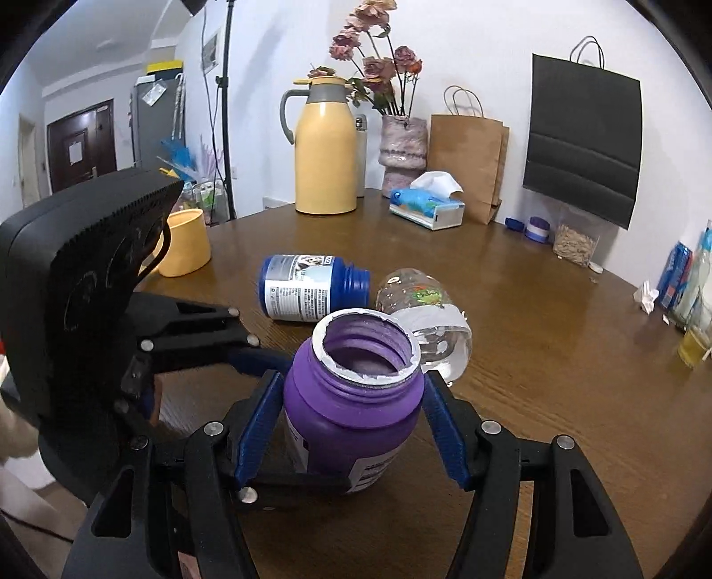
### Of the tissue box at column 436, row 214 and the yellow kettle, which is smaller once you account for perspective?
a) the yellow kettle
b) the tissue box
b) the tissue box

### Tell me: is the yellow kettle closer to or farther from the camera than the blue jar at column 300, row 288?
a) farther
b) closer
a) farther

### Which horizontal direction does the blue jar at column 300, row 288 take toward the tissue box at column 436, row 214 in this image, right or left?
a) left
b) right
b) right

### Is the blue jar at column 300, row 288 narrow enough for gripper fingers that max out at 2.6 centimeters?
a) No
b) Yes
a) No

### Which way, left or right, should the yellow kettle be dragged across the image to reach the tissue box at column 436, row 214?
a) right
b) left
a) right

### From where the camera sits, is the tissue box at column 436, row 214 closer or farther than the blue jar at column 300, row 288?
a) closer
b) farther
b) farther

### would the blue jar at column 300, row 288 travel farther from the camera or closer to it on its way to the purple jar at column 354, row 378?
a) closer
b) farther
a) closer

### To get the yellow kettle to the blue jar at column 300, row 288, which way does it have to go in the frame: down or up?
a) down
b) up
a) down

